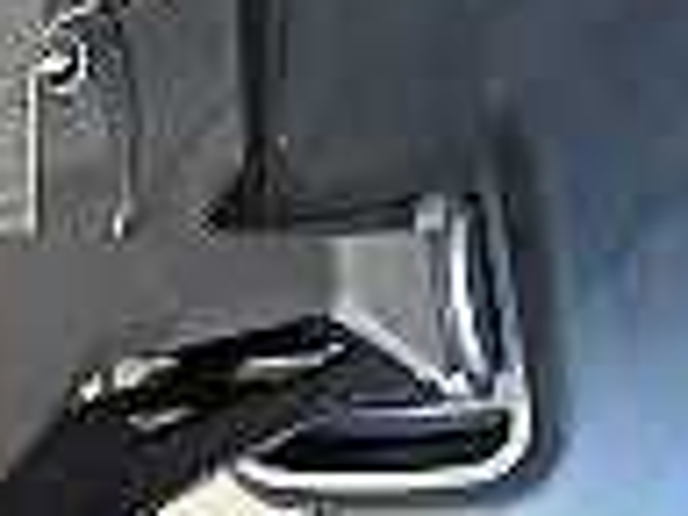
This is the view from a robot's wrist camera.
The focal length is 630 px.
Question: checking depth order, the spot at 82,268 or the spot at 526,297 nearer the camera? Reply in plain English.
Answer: From the camera's viewpoint, the closer of the spot at 82,268 and the spot at 526,297 is the spot at 82,268.

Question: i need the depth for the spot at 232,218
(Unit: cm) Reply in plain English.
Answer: Relative to the camera, the spot at 232,218 sits at a depth of 48.1 centimeters.

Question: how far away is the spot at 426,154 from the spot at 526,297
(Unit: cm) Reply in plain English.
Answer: The real-world distance between the spot at 526,297 and the spot at 426,154 is approximately 13.3 centimeters.

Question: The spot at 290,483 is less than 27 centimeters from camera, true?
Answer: no

